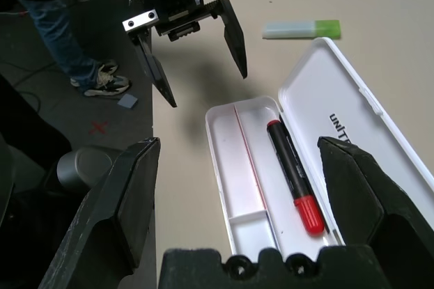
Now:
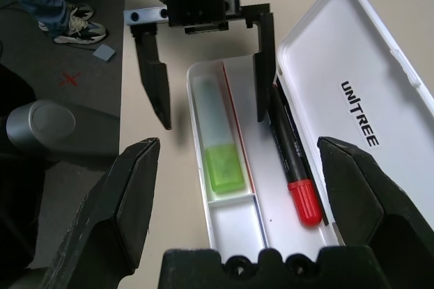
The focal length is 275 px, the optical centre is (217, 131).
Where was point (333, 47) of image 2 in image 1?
[320, 88]
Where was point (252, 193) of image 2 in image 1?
[264, 209]
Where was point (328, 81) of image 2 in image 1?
[319, 114]
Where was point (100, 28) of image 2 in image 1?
[124, 80]
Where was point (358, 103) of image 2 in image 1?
[343, 130]
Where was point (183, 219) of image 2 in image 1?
[209, 235]
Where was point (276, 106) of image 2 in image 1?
[280, 137]
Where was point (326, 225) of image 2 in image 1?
[328, 233]
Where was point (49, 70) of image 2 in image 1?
[79, 121]
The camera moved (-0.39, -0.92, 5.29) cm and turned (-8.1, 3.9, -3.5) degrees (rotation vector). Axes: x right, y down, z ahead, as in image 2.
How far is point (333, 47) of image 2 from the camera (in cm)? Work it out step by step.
In image 1: (320, 88)
Lens distortion: small
With the camera's turn undone = (320, 88) rotated by (8.1, -3.9, 3.5) degrees = (306, 54)
Parallax in x = 306 - 333 = -27 px
Pixels from centre = 306 - 217 = 89 px
Depth = (focal length * move right - pixels from centre * move ahead) / parallax = (275 * (-0.39) - 89 * 5.29) / (-27) = (-107.25 - 470.81) / (-27) = -578.06 / (-27) = 21.4 cm
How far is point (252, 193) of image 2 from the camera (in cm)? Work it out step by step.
In image 1: (264, 209)
Lens distortion: small
With the camera's turn undone = (264, 209) rotated by (8.1, -3.9, 3.5) degrees = (240, 170)
Parallax in y = 170 - 193 = -23 px
Pixels from centre = 170 - 131 = 39 px
Depth = (focal length * move down - pixels from centre * move ahead) / parallax = (275 * (-0.92) - 39 * 5.29) / (-23) = (-253 - 206.31) / (-23) = -459.31 / (-23) = 20.0 cm
